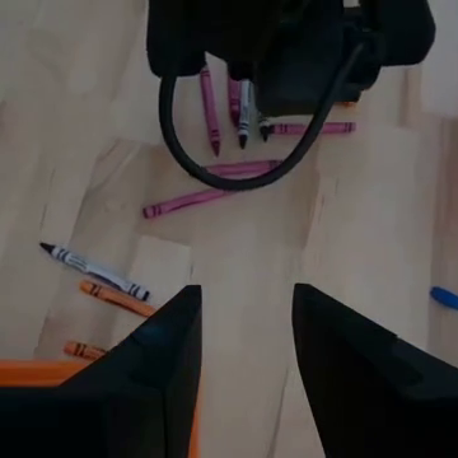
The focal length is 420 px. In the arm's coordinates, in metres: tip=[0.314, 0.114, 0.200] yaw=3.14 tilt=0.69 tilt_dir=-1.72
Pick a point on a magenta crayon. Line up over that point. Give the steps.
Magenta crayon: at (214, 132)
Going straight down, the gripper lands at: (185, 344)
Gap right in the picture ≈ 0.021 m
Gap up in the picture ≈ 0.175 m
Picture right, in the arm's axes = (cos(yaw), sin(yaw)) = (cos(3.14), sin(3.14)) = (-1.000, 0.002)
Picture up, in the arm's axes = (-sin(yaw), cos(yaw)) = (-0.002, -1.000)
Move = gap right × picture right + gap up × picture up = 0.021 × (-1.000, 0.002) + 0.175 × (-0.002, -1.000) = (-0.021, -0.175) m
Target = tip + move = (0.314, 0.114) + (-0.021, -0.175) = (0.293, -0.061) m
Length of the move = √((-0.021)² + (-0.175)²) = 0.176 m
Lined up before moving (within 0.02 m)? 0.176 ≥ 0.02, so no
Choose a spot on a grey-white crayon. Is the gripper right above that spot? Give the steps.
Grey-white crayon: at (66, 256)
Going straight down, the gripper lands at: (185, 344)
Gap right in the picture ≈ -0.092 m
Gap up in the picture ≈ 0.063 m
Picture right, in the arm's axes = (cos(yaw), sin(yaw)) = (cos(3.14), sin(3.14)) = (-1.000, 0.002)
Picture up, in the arm's axes = (-sin(yaw), cos(yaw)) = (-0.002, -1.000)
Move = gap right × picture right + gap up × picture up = -0.092 × (-1.000, 0.002) + 0.063 × (-0.002, -1.000) = (0.092, -0.063) m
Target = tip + move = (0.314, 0.114) + (0.092, -0.063) = (0.406, 0.051) m
Length of the move = √(0.092² + (-0.063)²) = 0.112 m
Lined up (within 0.02 m)? 0.112 ≥ 0.02, so no
